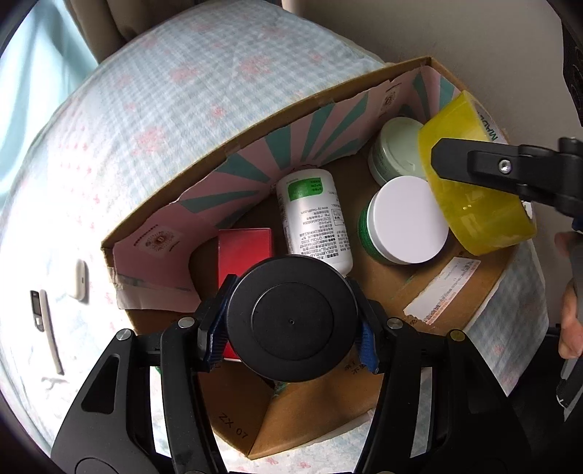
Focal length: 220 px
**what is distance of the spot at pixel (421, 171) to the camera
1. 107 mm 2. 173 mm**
2

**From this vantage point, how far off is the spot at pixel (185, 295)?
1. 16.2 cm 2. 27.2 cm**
1

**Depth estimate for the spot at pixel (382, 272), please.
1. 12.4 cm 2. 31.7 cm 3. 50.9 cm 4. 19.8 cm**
4

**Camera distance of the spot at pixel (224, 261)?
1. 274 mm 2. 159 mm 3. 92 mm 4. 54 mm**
2

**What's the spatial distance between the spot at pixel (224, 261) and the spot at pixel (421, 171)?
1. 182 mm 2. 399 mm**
1

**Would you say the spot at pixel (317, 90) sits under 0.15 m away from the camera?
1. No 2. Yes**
1

